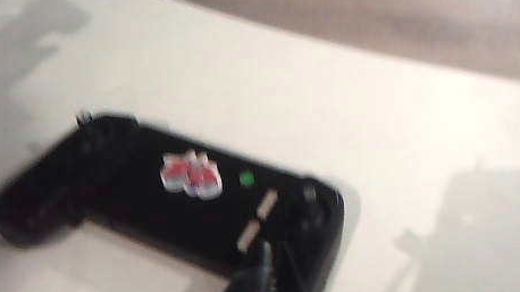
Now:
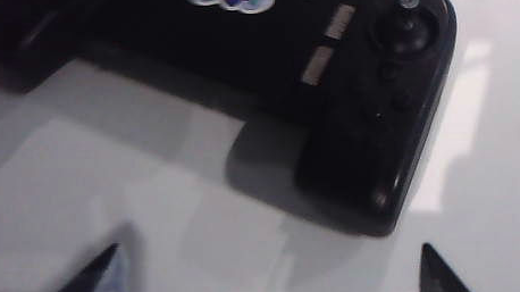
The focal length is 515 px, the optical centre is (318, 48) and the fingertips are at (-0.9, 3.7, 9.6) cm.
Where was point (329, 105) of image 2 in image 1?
[254, 267]
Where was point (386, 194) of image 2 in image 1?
out of view
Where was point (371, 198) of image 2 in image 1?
out of view
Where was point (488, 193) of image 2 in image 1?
out of view
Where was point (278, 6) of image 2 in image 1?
[224, 191]
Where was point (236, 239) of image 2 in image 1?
out of view
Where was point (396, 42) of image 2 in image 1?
[303, 222]
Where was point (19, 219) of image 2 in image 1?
out of view
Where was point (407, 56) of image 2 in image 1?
[309, 232]
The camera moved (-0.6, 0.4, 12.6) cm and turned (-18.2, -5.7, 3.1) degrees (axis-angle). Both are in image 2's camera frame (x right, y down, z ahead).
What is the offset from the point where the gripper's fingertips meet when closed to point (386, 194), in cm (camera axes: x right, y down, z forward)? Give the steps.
Match in image 1: out of view, so can't triangulate
Depth ~ 18.0 cm
Right of the camera = (x - centre x) * depth / focal length = (386 - 318) * 18.0 / 515 = 2.4 cm
Down from the camera = (y - centre y) * depth / focal length = (194 - 48) * 18.0 / 515 = 5.1 cm
From the fingertips = (right, down, depth) - fingertips = (2.4, 5.1, 18.0) - (-0.9, 3.7, 9.6) = (3.3, 1.4, 8.4) cm
Between the fingers? no
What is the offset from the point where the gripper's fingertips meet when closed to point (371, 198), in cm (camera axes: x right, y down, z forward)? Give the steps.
Match in image 1: out of view, so can't triangulate
Depth ~ 18.0 cm
Right of the camera = (x - centre x) * depth / focal length = (371 - 318) * 18.0 / 515 = 1.9 cm
Down from the camera = (y - centre y) * depth / focal length = (198 - 48) * 18.0 / 515 = 5.2 cm
From the fingertips = (right, down, depth) - fingertips = (1.9, 5.2, 18.0) - (-0.9, 3.7, 9.6) = (2.8, 1.5, 8.4) cm
Between the fingers? no
